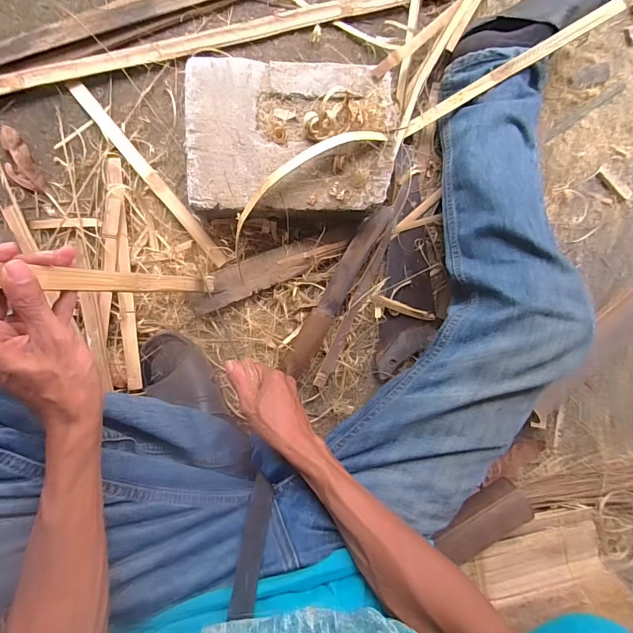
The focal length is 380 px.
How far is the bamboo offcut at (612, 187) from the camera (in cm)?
68.1
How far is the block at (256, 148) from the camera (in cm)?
55.1
